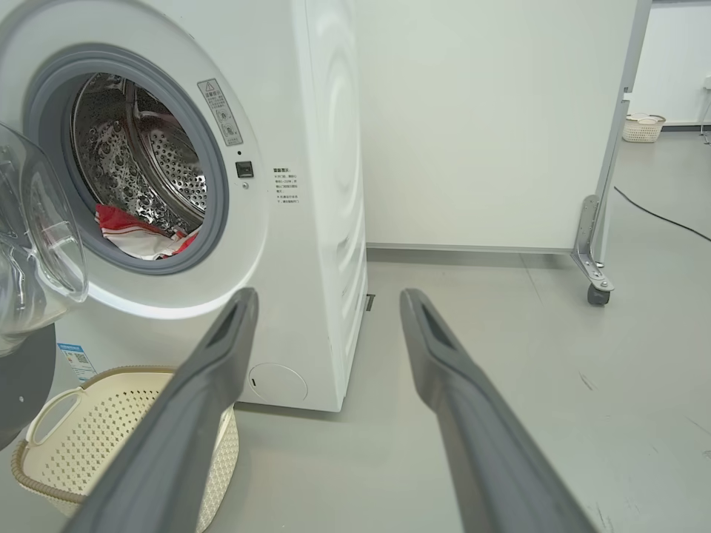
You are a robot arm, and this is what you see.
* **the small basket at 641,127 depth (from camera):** 219.2 cm
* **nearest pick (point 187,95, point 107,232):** point 187,95
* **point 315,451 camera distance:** 56.6 cm
